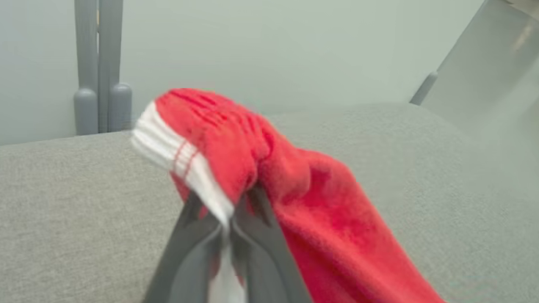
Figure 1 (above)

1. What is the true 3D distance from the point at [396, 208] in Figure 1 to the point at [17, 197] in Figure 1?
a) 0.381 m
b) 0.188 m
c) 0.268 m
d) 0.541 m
a
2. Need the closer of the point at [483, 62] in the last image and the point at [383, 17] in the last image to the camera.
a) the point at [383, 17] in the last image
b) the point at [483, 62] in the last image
a
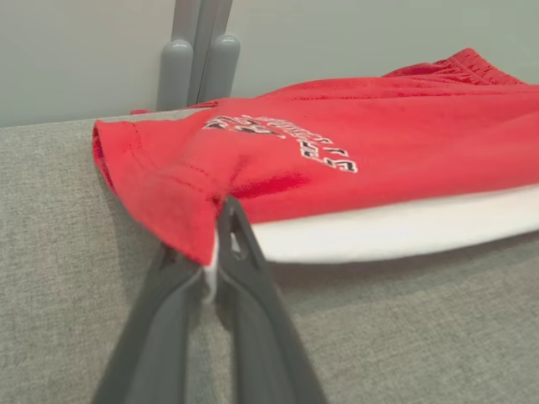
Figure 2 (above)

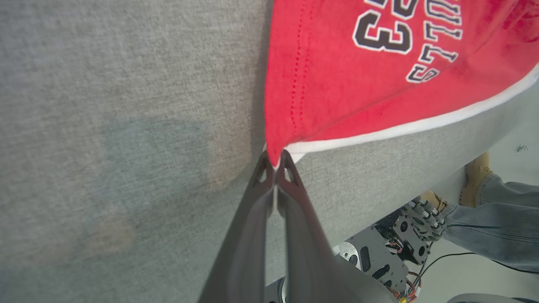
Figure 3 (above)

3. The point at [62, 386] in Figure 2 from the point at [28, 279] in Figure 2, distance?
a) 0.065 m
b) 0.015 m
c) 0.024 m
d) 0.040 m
d
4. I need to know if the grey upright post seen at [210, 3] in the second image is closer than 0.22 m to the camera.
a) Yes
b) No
b
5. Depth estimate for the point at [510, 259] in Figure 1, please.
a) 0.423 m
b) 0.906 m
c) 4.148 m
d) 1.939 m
a
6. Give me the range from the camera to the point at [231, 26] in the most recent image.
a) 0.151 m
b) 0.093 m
b
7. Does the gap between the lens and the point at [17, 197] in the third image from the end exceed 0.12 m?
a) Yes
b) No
a
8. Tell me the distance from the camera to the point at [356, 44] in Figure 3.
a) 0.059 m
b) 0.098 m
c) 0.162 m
b
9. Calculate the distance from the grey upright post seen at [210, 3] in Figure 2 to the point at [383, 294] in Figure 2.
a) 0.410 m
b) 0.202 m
a
